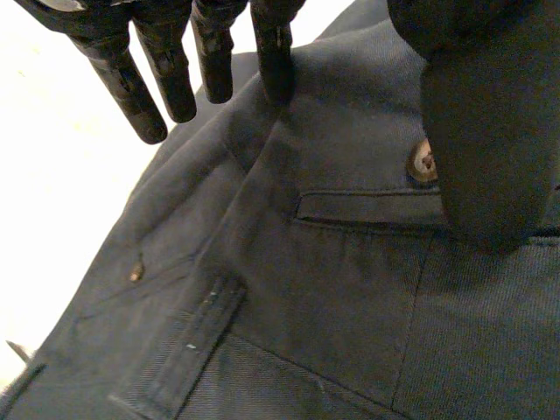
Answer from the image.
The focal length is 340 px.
So how far away from us is point 75,86 in this picture? (Unit: cm) Reply in plain English.
About 48.0 cm from the camera.
Along the viewing direction, how far away is point 5,208? (Unit: cm) Reply in plain English.
Its depth is about 42.5 cm.
In this picture, how far from the camera is point 95,224? (Unit: cm) Reply in plain English.
I'd say 49.5 cm.
how far point 75,86 from point 96,78
(Unit: cm) Reply in plain English.
About 3.3 cm apart.
